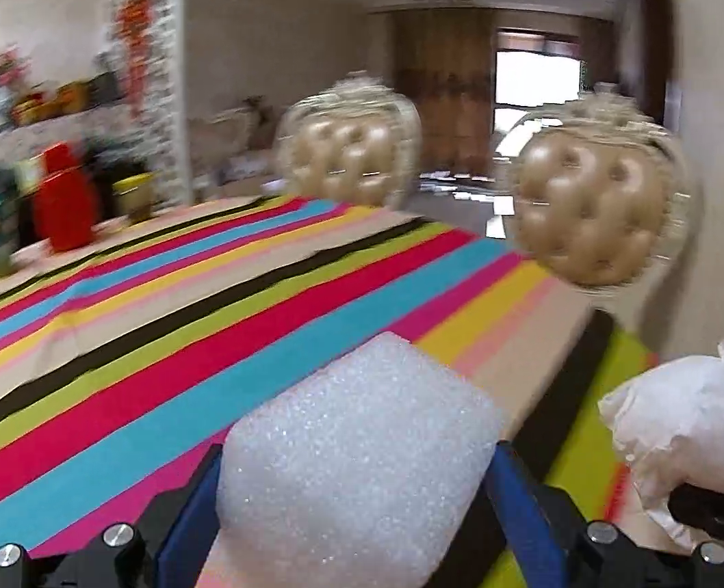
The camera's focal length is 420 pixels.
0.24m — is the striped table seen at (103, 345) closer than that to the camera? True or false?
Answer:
false
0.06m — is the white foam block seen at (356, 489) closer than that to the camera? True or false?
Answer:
false
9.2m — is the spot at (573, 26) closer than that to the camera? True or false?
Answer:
true
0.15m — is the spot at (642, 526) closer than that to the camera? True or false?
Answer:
false
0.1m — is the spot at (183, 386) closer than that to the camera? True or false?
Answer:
false
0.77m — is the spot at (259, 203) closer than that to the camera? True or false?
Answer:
false
